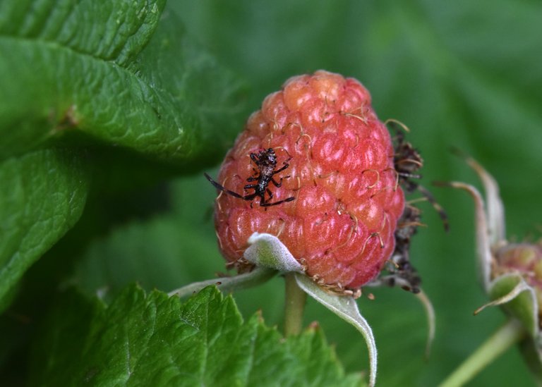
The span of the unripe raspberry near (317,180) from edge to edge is 1.6 centimetres.
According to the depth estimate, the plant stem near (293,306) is 9.8 centimetres from the camera.
